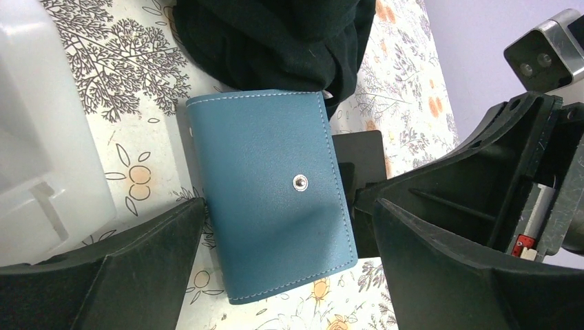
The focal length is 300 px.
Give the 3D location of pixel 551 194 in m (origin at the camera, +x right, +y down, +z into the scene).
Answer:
(0.136, 0.014, 0.154)

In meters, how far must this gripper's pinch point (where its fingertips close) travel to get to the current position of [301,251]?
0.027

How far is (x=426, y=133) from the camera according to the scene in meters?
0.430

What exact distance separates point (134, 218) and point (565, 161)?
21.8cm

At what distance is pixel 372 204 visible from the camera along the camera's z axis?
19.2 cm

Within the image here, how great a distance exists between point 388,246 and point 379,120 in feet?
0.731

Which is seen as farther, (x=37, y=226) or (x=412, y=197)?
(x=412, y=197)

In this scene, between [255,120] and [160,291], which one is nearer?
[160,291]

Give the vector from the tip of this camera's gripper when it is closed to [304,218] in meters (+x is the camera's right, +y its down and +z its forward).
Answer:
(0.008, 0.008, 0.011)

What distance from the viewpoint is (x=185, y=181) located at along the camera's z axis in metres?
0.150

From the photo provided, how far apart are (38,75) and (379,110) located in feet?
1.021

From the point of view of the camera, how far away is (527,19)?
53.4 centimetres

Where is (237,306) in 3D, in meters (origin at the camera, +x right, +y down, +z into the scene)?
(-0.030, 0.073, 0.155)

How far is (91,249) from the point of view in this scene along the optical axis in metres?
0.084

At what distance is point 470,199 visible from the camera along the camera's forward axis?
0.181 meters

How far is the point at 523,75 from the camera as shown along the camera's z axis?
209 millimetres

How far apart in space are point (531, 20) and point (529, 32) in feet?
1.570

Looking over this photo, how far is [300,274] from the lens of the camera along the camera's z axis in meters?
0.154

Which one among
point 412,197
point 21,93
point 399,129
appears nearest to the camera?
point 21,93

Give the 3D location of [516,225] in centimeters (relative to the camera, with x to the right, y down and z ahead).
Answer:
(11.8, 3.1, 15.6)

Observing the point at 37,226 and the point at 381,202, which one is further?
the point at 381,202

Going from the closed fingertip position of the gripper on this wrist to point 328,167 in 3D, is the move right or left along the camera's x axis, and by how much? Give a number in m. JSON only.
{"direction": "right", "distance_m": 0.022}

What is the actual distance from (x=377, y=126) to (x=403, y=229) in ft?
0.732

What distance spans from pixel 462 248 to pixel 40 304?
100mm

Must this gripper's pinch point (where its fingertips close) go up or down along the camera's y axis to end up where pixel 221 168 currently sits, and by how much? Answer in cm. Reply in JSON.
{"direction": "up", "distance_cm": 1.8}

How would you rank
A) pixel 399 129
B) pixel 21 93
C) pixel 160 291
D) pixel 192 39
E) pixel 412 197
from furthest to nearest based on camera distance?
1. pixel 399 129
2. pixel 412 197
3. pixel 192 39
4. pixel 160 291
5. pixel 21 93

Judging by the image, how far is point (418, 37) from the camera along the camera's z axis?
51.1cm
